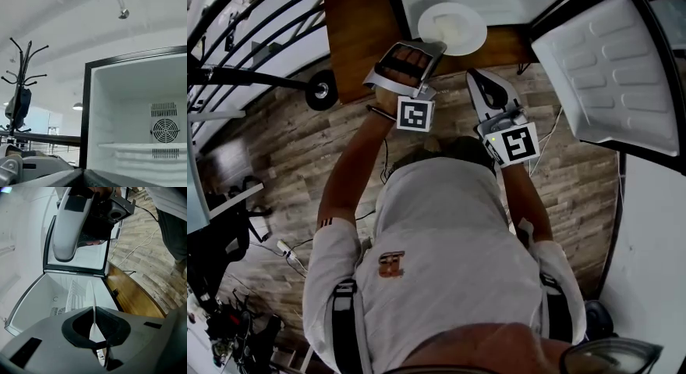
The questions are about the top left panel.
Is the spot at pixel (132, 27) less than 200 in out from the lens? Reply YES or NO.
YES.
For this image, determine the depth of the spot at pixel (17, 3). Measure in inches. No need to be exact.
About 96 in.
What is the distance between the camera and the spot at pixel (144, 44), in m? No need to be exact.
About 3.69 m.
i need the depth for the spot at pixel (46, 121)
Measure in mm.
About 4923 mm.
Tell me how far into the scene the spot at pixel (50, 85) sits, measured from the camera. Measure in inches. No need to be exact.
About 202 in.
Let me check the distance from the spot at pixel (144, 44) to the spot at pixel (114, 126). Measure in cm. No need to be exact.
About 386 cm.
